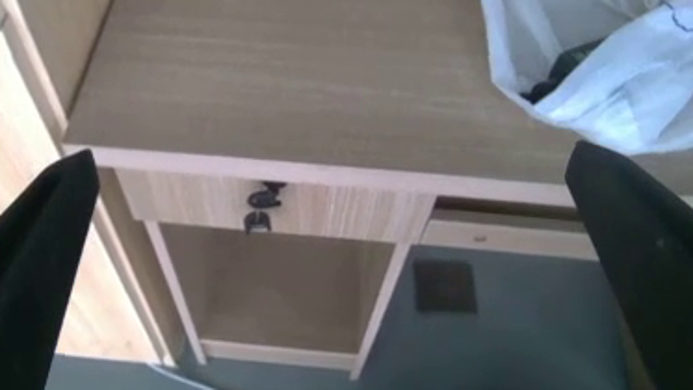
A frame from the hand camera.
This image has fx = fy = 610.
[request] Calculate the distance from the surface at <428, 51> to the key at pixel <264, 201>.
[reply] 206 mm
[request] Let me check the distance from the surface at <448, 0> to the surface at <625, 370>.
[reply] 868 mm
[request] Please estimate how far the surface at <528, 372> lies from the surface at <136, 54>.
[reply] 933 mm
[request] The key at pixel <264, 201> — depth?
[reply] 534 mm
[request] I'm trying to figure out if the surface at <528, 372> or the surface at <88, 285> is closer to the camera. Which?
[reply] The surface at <88, 285>
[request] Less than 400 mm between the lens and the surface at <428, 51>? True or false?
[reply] False
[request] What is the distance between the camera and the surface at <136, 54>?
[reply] 540 mm
